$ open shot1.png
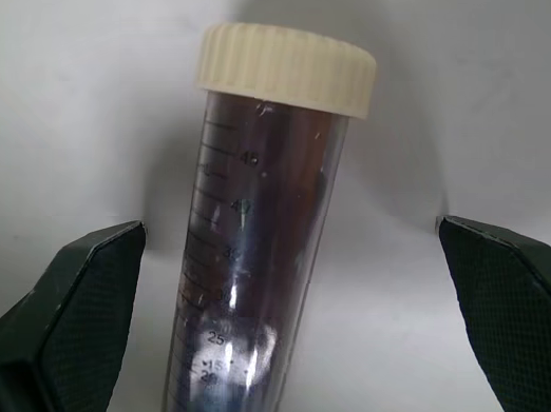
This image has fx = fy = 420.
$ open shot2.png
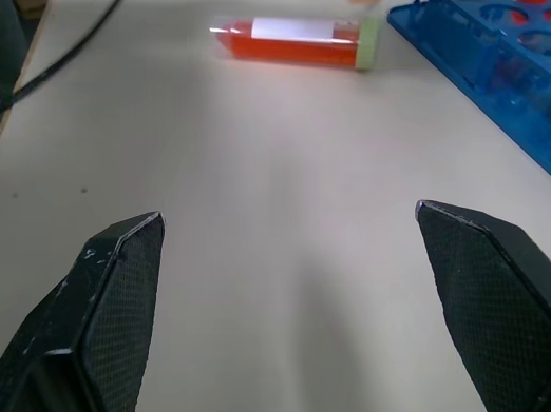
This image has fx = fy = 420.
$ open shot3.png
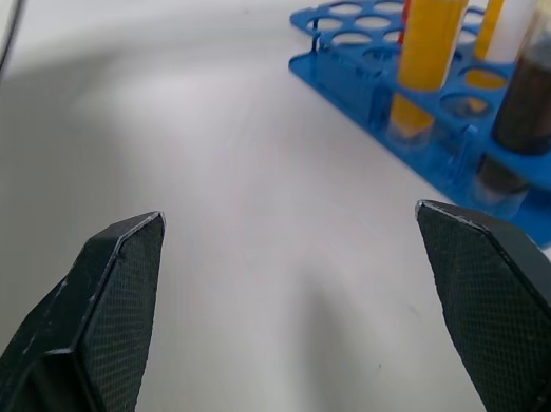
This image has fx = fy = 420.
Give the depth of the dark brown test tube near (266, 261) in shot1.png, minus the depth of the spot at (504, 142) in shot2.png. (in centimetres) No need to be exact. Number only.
-17
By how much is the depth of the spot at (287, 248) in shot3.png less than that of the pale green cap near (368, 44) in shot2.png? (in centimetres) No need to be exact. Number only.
7
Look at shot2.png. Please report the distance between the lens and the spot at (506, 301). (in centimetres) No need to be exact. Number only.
7
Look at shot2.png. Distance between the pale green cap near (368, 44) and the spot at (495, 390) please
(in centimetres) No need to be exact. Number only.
25
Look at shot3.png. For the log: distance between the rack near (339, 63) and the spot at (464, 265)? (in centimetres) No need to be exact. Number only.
24
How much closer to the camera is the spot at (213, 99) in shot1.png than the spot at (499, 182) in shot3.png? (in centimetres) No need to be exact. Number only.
15
